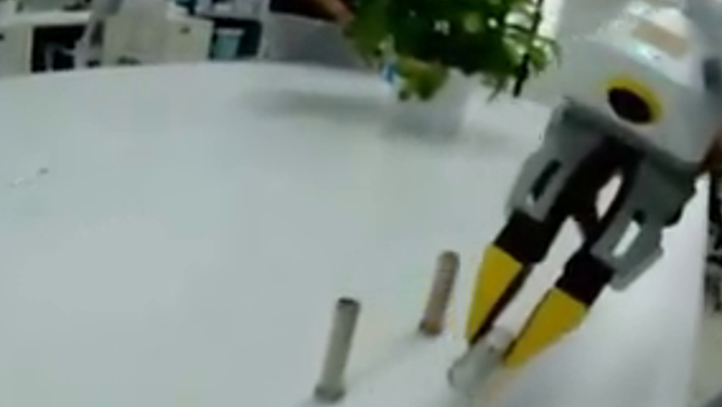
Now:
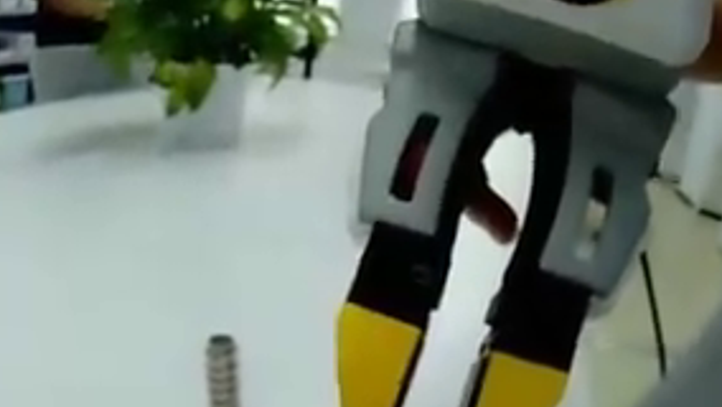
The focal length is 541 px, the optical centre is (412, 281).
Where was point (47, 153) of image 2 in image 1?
[283, 107]
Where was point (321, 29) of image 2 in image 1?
[541, 55]
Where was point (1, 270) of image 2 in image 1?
[254, 185]
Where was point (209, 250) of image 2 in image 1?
[427, 214]
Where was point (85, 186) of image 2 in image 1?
[322, 142]
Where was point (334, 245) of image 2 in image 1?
hidden
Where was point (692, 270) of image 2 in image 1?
out of view
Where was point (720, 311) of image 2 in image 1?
out of view
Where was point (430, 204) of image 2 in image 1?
moved
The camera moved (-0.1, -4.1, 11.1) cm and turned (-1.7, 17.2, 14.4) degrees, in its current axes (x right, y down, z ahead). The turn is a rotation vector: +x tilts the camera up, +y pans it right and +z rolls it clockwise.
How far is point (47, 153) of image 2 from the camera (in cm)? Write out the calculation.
In image 1: (283, 107)
Lens distortion: too large to triangulate
Depth by eye ~ 65.0 cm
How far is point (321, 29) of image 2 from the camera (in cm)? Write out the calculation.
In image 1: (541, 55)
Lens distortion: too large to triangulate
Depth by eye ~ 81.0 cm
